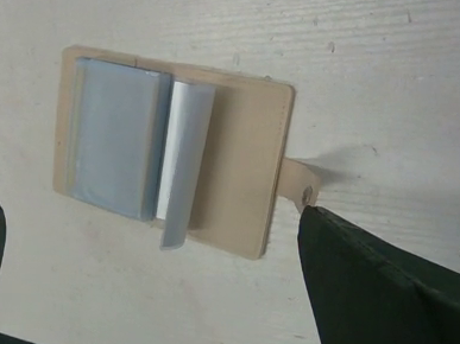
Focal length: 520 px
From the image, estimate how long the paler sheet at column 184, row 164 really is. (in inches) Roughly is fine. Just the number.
4

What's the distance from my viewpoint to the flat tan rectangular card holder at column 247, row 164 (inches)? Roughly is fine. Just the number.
12

